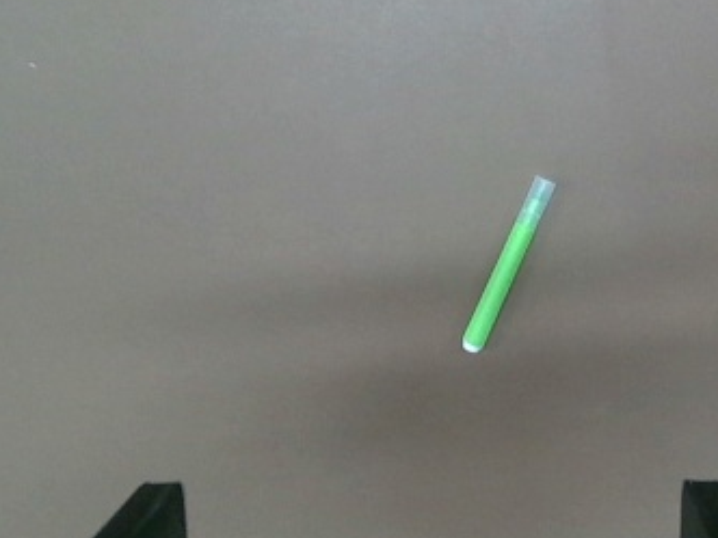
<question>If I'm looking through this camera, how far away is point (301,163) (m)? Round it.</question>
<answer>0.59 m</answer>
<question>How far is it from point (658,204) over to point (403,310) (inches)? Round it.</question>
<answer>8 in</answer>
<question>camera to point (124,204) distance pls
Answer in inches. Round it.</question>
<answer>24 in</answer>
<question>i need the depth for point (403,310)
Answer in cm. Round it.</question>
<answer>60 cm</answer>
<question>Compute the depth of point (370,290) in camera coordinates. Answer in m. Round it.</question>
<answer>0.60 m</answer>
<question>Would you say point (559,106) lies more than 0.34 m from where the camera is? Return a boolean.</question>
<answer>true</answer>
